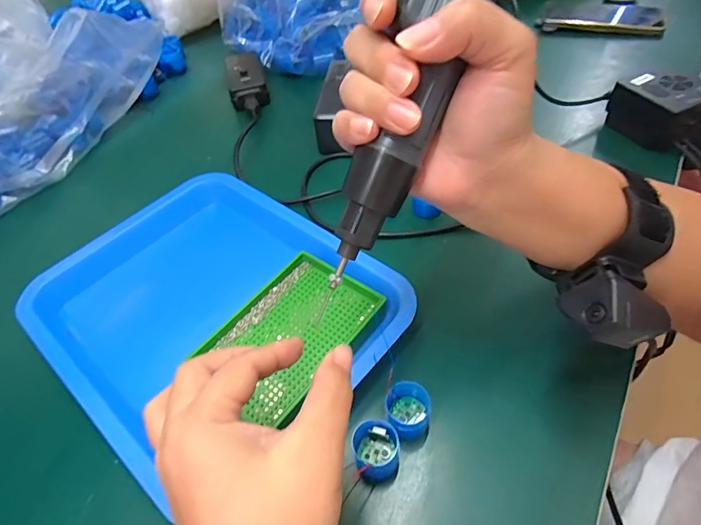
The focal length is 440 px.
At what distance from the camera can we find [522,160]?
0.704ft

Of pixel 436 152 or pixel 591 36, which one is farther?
pixel 591 36

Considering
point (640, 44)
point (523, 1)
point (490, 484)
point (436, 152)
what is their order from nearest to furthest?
point (436, 152)
point (490, 484)
point (640, 44)
point (523, 1)

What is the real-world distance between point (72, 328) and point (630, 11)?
2.804 ft

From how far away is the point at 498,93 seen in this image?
0.631ft

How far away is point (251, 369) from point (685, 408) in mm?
520

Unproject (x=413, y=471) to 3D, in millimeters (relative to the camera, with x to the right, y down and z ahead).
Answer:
(41, 135, 286)

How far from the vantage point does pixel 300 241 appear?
0.41 metres

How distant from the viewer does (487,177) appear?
21.8 centimetres

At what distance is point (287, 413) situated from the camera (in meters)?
0.30

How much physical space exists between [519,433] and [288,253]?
251mm

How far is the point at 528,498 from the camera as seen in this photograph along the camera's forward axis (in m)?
0.33

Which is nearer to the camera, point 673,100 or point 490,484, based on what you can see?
point 490,484

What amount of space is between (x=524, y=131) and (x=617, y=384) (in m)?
0.22

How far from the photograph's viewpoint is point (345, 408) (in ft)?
0.64

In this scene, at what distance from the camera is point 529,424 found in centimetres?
34.2

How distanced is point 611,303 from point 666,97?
0.35 meters

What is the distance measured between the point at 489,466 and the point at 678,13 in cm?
76.8

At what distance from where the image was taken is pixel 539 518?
0.33 metres

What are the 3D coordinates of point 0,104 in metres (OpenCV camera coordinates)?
(-0.420, -0.190, 0.533)

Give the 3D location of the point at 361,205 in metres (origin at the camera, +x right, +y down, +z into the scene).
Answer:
(0.005, -0.027, 0.209)

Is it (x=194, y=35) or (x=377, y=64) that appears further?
(x=194, y=35)

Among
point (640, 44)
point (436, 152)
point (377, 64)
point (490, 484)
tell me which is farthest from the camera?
point (640, 44)
